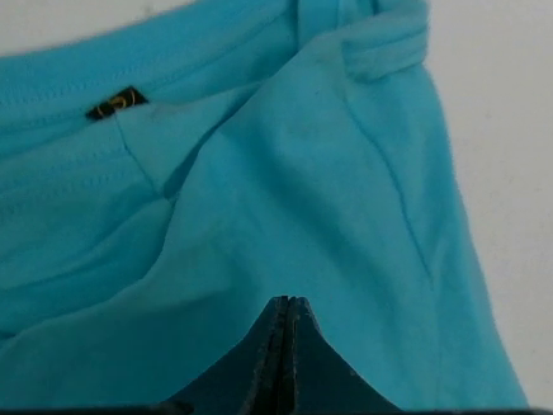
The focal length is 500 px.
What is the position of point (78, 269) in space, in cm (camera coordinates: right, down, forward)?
(-6.0, 1.9, 15.5)

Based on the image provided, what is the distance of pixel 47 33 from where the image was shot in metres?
0.167

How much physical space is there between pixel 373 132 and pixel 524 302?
0.454ft

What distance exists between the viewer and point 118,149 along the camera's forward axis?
0.533ft

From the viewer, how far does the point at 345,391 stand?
79mm

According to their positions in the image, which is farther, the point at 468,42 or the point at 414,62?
the point at 468,42

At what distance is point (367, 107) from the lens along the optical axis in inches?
7.37

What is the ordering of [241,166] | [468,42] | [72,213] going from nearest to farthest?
[72,213] → [241,166] → [468,42]

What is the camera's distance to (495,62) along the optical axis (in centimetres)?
25.0

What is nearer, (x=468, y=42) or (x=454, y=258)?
(x=454, y=258)

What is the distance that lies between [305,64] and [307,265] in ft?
0.237

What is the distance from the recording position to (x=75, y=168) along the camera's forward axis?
0.158m

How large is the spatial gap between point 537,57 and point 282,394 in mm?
258

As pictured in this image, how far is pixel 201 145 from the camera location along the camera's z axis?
0.569ft

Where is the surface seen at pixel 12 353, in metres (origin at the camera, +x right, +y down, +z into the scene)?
(-0.073, 0.041, 0.142)

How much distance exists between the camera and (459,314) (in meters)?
0.197

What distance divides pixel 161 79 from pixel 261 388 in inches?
4.95

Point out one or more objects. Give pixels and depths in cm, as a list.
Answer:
- cloth (324, 168): 17.7 cm
